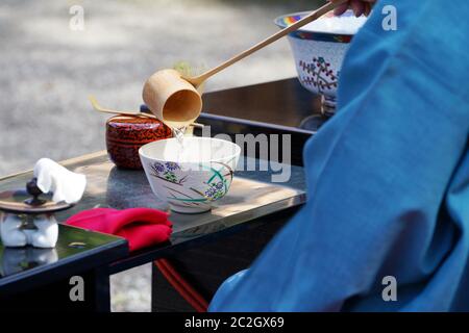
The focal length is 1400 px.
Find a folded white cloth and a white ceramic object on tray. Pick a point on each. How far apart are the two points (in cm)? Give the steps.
Folded white cloth: pixel (59, 181), depth ≈ 161.1 cm
White ceramic object on tray: pixel (321, 51), depth ≈ 215.1 cm
Gap in the image plane ≈ 38.7 cm
Depth gap = 215.1 − 161.1 = 54.0 cm
Distance = √(gap in the image plane² + depth gap²) = √(38.7² + 54.0²) = 66.4 cm
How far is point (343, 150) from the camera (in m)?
1.409
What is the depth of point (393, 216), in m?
1.389
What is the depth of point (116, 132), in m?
1.987
